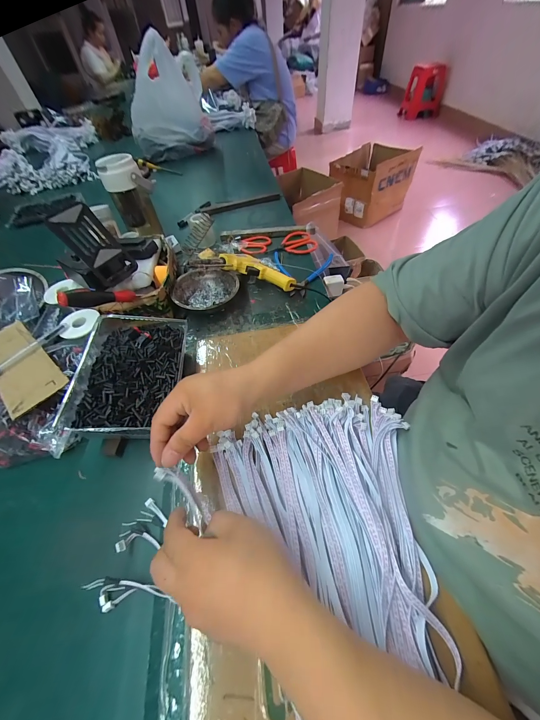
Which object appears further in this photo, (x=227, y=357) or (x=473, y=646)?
(x=227, y=357)

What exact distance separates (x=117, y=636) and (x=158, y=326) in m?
0.361

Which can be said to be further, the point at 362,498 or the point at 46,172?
the point at 46,172

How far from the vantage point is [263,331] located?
478mm

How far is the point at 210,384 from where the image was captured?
28.2 cm

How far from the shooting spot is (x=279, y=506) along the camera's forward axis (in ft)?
0.983

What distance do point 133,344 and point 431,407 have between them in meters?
0.423

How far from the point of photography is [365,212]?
1.872 m

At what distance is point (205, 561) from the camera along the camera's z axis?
20.6 cm

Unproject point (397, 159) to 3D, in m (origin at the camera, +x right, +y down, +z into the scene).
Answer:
(0.799, -1.251, 1.650)

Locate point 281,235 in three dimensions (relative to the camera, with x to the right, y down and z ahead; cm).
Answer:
(2.8, -30.7, 64.9)

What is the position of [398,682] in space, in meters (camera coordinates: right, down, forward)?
(0.088, 0.221, 0.181)

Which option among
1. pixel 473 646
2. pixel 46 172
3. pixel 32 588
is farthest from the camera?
pixel 46 172

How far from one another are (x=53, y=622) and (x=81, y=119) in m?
1.866

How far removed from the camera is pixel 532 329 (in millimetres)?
202

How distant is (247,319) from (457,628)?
466mm

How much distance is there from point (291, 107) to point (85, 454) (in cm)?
224.8

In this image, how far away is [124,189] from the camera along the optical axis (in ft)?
1.841

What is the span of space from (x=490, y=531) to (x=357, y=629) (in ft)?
0.473

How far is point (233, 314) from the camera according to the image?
0.514 m

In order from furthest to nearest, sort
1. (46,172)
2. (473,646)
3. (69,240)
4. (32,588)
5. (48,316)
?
(46,172) → (48,316) → (69,240) → (32,588) → (473,646)

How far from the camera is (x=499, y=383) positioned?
8.94 inches
